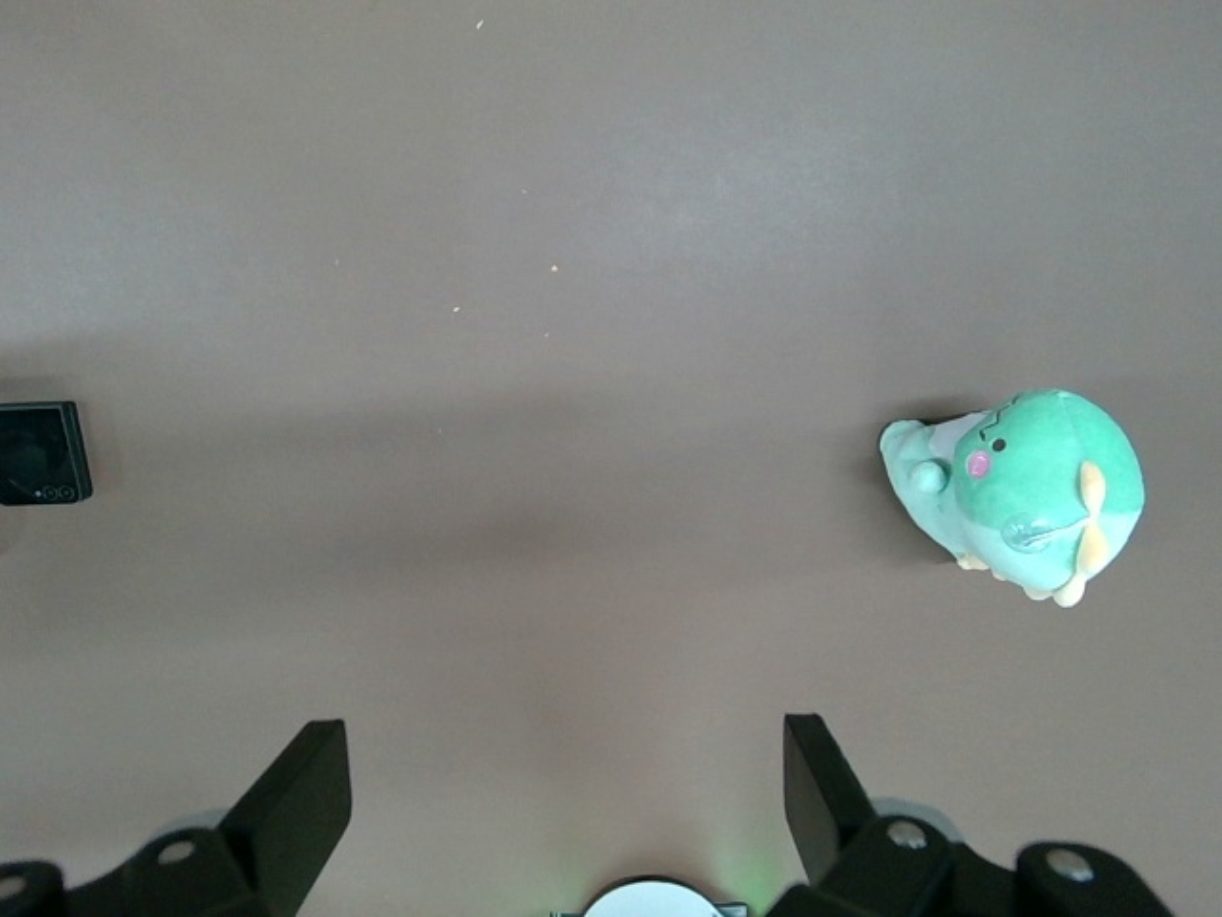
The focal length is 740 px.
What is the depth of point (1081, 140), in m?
0.533
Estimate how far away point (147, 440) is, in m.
0.605
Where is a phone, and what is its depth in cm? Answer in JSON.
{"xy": [44, 453], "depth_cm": 59.3}
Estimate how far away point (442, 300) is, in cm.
57.3
